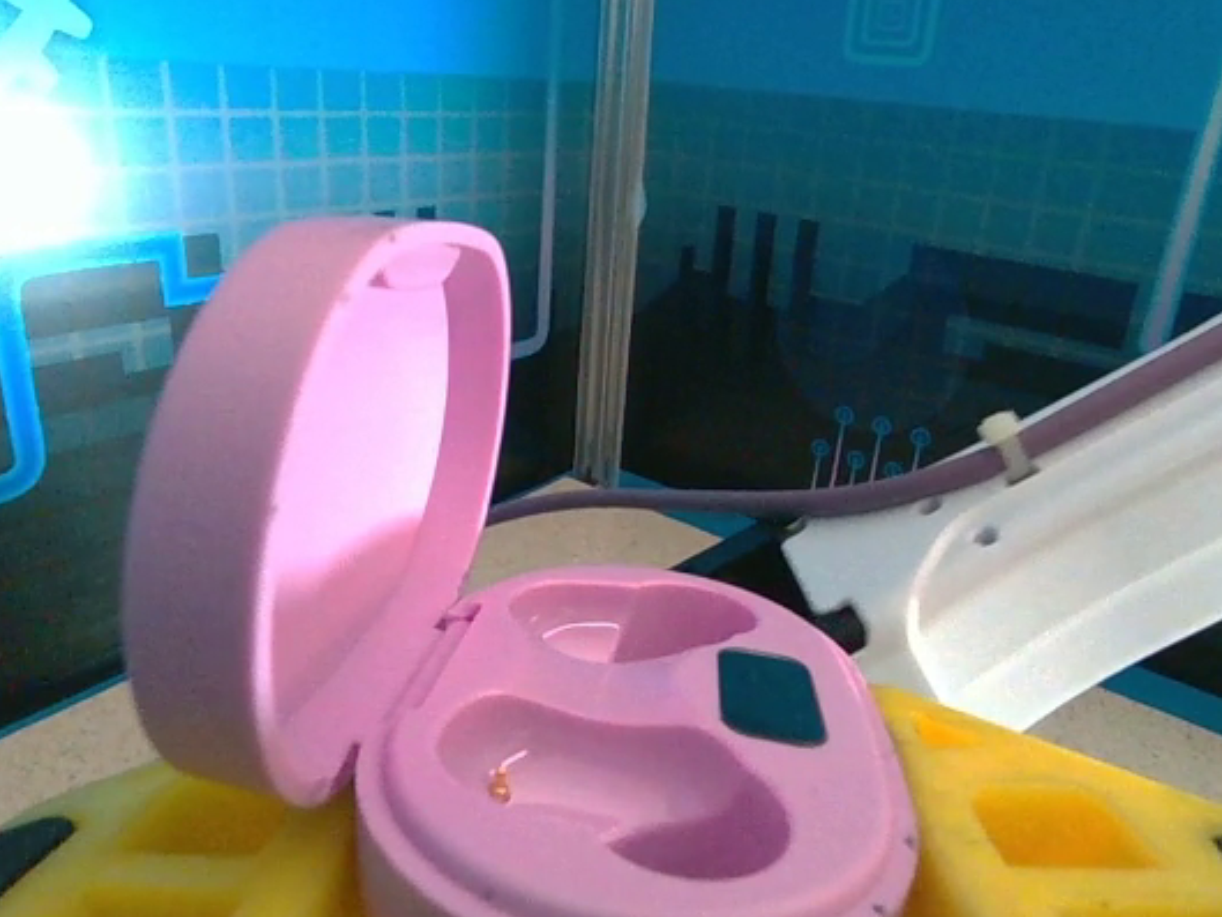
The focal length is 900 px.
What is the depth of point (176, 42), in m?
0.56
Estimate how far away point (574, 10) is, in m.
0.82
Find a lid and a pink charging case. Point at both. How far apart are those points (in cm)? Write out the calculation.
Lid: pixel (315, 474), depth ≈ 7.2 cm
Pink charging case: pixel (604, 763), depth ≈ 6.7 cm
Gap in the image plane ≈ 3.2 cm
Depth gap = 7.2 - 6.7 = 0.5 cm
Distance = sqrt(gap in the image plane^2 + depth gap^2) = sqrt(3.2^2 + 0.5^2) = 3.2 cm
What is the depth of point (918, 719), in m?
0.08
